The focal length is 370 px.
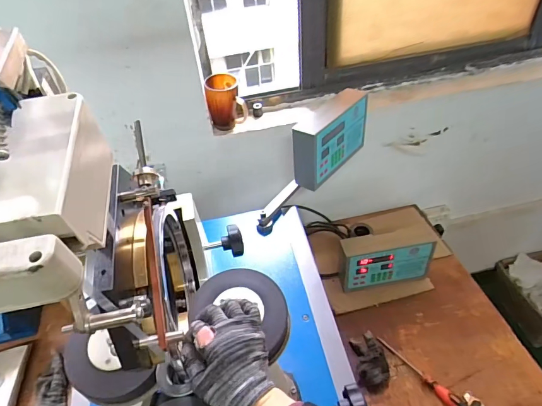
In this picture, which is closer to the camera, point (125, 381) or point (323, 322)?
point (125, 381)

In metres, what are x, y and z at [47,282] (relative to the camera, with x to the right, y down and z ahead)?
(-0.103, 0.037, 0.168)

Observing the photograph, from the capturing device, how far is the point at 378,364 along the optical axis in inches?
32.85

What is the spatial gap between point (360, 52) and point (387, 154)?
28.7 cm

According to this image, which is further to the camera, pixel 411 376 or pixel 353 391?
pixel 411 376

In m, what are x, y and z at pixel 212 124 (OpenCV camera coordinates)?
(-0.144, -0.192, 0.904)

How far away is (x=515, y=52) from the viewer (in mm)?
1008

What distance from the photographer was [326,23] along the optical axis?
0.892 metres

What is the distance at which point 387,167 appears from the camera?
1.098 metres

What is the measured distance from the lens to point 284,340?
0.505 meters

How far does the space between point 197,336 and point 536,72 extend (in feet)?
3.623

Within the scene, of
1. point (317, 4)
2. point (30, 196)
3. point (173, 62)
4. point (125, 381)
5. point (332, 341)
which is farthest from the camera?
point (317, 4)

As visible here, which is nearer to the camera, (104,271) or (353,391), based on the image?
(104,271)

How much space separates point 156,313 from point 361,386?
0.595 m

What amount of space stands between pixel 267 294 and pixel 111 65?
0.573 m

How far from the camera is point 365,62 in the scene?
3.134ft

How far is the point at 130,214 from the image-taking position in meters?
0.488

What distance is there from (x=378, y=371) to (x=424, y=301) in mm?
232

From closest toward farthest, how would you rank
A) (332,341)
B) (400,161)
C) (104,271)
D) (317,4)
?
(104,271), (332,341), (317,4), (400,161)

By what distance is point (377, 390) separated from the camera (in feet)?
2.668

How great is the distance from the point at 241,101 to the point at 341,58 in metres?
0.286

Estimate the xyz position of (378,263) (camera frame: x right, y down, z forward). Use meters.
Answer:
(0.269, 0.153, 0.947)

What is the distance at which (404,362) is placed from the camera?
0.865 metres
